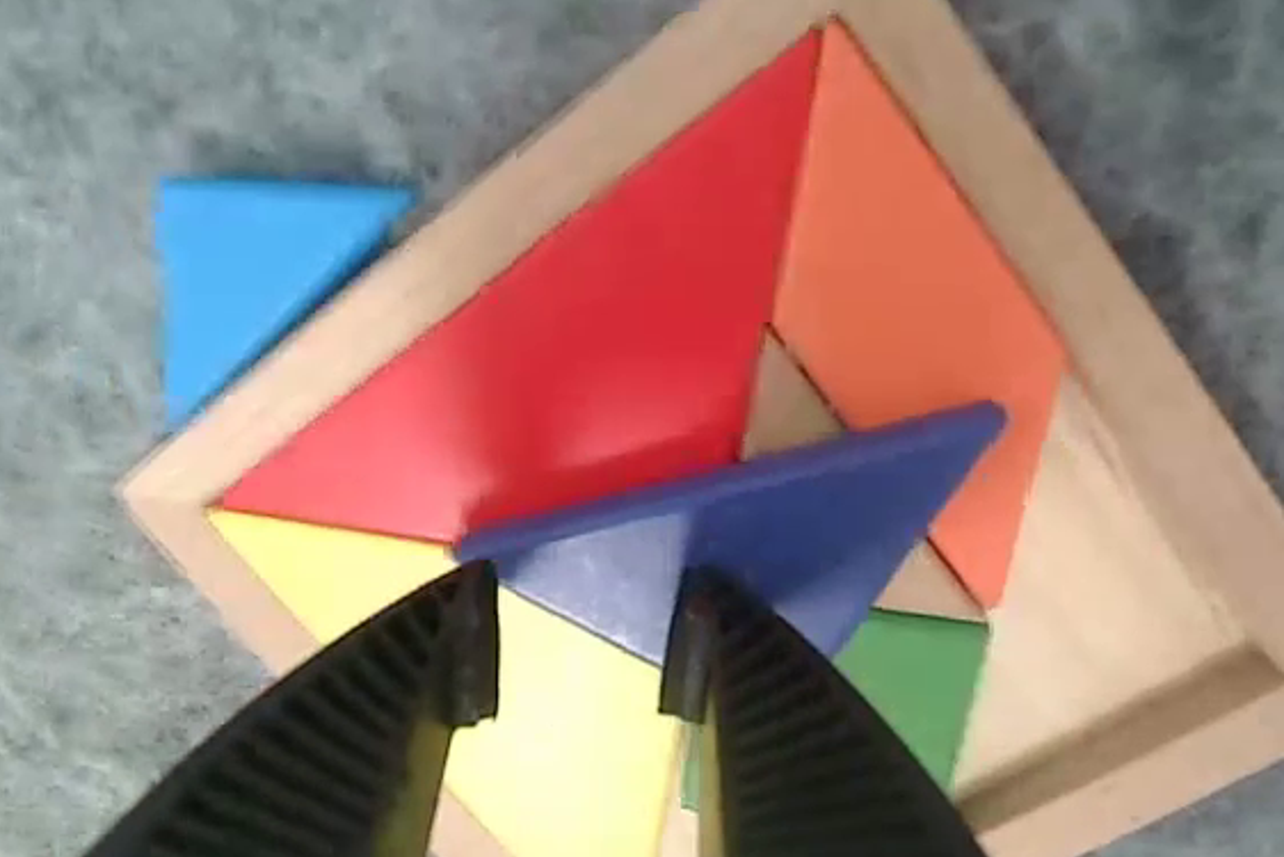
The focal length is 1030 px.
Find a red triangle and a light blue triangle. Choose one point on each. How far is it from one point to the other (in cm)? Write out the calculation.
Red triangle: pixel (590, 375), depth ≈ 13.2 cm
Light blue triangle: pixel (257, 250), depth ≈ 13.4 cm
Gap in the image plane ≈ 4.6 cm
Depth gap = 13.4 − 13.2 = 0.2 cm
Distance = √(gap in the image plane² + depth gap²) = √(4.6² + 0.2²) = 4.6 cm
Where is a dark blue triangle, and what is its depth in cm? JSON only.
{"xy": [814, 524], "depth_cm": 12.9}
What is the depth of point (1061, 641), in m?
0.14
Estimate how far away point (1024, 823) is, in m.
0.14
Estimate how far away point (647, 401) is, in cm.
13.2
